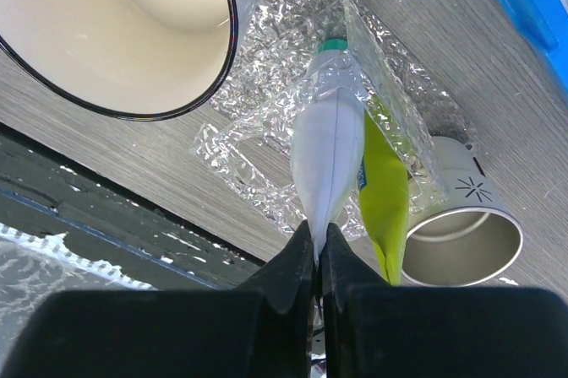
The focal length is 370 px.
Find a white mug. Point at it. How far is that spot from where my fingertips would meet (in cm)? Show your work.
Where the fingertips would meet: at (316, 226), depth: about 14.9 cm
White mug: at (123, 38), depth: about 17.0 cm
Forward = object depth - fingertip depth = 17.0 - 14.9 = 2.1 cm
Right of the fingertips: about -9.1 cm
Down from the fingertips: about -8.6 cm
Distance = sqrt(forward^2 + right^2 + down^2) = sqrt(2.1^2 + (-9.1)^2 + (-8.6)^2) = 12.7 cm
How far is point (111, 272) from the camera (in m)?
0.377
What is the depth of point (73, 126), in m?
0.267
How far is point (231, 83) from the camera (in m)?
0.245
